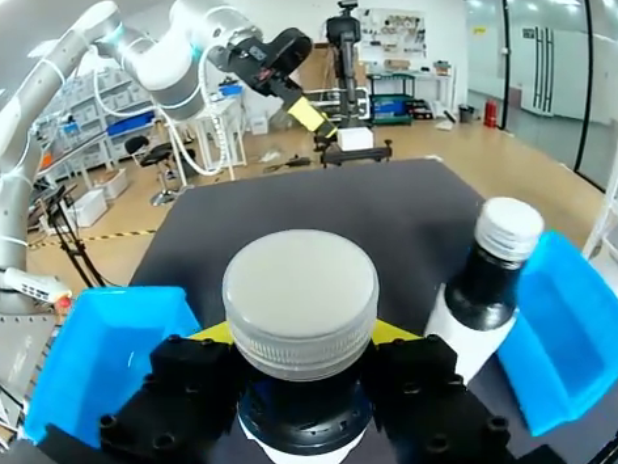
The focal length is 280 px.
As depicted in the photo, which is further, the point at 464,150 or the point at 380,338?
the point at 464,150

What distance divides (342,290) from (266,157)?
306.5 cm

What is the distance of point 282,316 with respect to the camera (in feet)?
0.220

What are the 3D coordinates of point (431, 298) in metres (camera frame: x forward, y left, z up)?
(0.327, -0.157, -0.087)

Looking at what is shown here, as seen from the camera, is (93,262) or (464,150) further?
(464,150)

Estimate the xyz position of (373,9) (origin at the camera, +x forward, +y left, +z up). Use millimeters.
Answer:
(3172, -983, 3418)

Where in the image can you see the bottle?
(300,298)

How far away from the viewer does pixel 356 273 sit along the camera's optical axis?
0.252ft

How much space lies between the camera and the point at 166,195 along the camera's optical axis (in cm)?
234.3

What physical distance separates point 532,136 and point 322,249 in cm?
440.6

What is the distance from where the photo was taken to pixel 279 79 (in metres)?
0.316

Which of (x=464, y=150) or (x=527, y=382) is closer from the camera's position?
(x=527, y=382)

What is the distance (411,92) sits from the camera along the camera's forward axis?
377.5 centimetres

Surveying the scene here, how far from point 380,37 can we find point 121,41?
4269 mm

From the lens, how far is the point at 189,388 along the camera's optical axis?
0.064 meters

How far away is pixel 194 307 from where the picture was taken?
0.349 meters

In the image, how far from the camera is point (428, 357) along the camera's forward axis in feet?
0.239

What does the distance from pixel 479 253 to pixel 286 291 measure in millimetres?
123
